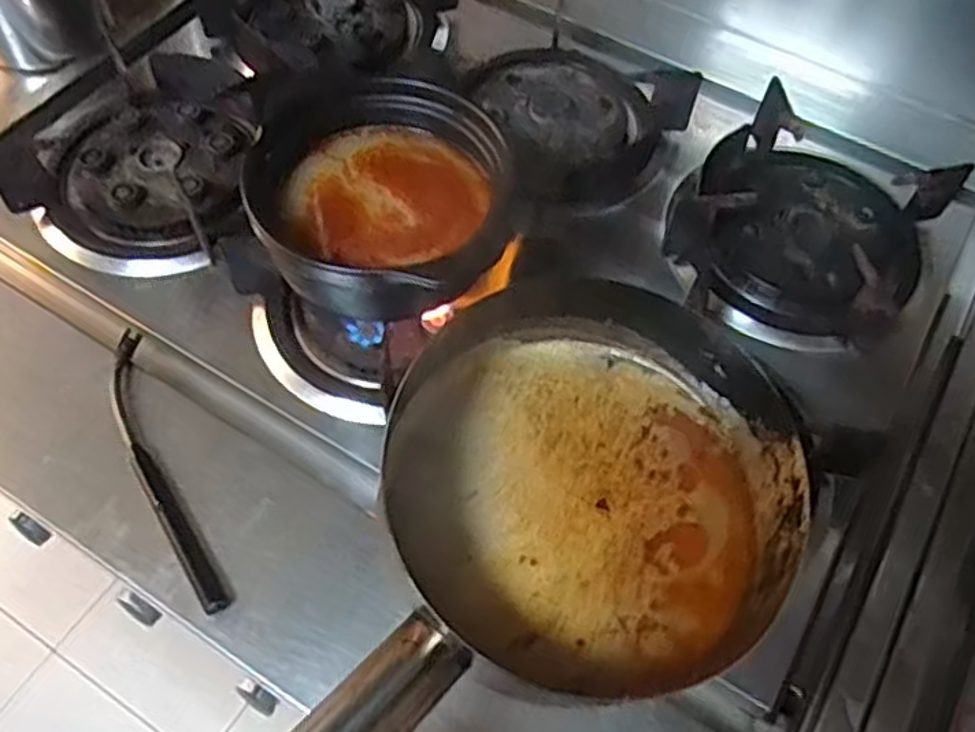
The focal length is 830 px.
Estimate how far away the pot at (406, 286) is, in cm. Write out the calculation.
Edges: (241, 194), (514, 194)
Actual size parallel to the image plane ~ 19.0 cm
Size in pixels = 514 - 241 = 273 px
Distance = focal length * actual size / size in pixels = 830 * 19.0 / 273 = 57.8 cm
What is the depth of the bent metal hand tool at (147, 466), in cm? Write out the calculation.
Edges: (116, 345), (212, 614)
Actual size parallel to the image plane ~ 19.9 cm
Size in pixels = sqrt((212 - 116)**2 + (614 - 345)**2) = 286 px
Distance = focal length * actual size / size in pixels = 830 * 19.9 / 286 = 57.8 cm
